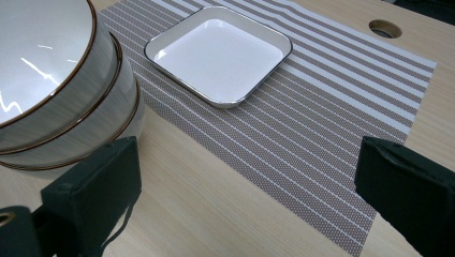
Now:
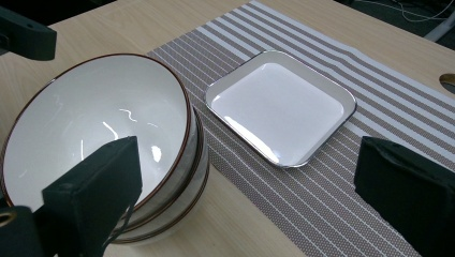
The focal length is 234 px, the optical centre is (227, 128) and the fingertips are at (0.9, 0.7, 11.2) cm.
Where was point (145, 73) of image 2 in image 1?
[66, 9]
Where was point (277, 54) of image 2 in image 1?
[217, 9]
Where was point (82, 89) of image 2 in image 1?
out of view
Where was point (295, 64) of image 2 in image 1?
[235, 17]
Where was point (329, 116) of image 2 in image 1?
[268, 60]
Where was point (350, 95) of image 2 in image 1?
[287, 42]
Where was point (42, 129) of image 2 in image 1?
out of view
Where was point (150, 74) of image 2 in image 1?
[71, 10]
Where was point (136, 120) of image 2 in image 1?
[60, 57]
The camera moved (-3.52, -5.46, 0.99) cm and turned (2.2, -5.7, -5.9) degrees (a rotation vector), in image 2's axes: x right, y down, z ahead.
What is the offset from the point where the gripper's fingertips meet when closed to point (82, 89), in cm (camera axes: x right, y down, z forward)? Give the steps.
In image 1: out of view, so can't triangulate
Estimated depth: about 17.9 cm
Right of the camera = (x - centre x) * depth / focal length = (82 - 227) * 17.9 / 234 = -11.1 cm
Down from the camera = (y - centre y) * depth / focal length = (89 - 128) * 17.9 / 234 = -3.0 cm
Offset = (right, down, depth) - fingertips = (-11.1, -3.0, 17.9) - (0.9, 0.7, 11.2) = (-12.0, -3.7, 6.7) cm
Would the fingertips close on that exact spot? no
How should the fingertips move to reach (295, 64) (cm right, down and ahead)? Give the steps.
In image 1: (235, 17)
Lens distortion: small
Corrected for the turn = (235, 17) rotated by (-2.2, 5.7, 5.9) degrees = (269, 29)
Shift in y = 29 - 64 = -35 px
Pixels from centre = 29 - 128 = -99 px
Depth = (focal length * move down - pixels from centre * move ahead) / shift = (234 * (-5.46) - (-99) * 0.99) / (-35) = (-1277.64 - (-98.01)) / (-35) = -1179.63 / (-35) = 33.7 cm
Right of the camera = (x - centre x) * depth / focal length = (295 - 227) * 33.7 / 234 = 9.8 cm
Down from the camera = (y - centre y) * depth / focal length = (64 - 128) * 33.7 / 234 = -9.2 cm
Offset = (right, down, depth) - fingertips = (9.8, -9.2, 33.7) - (0.9, 0.7, 11.2) = (8.9, -9.9, 22.5) cm
Would the fingertips close on that exact spot? no
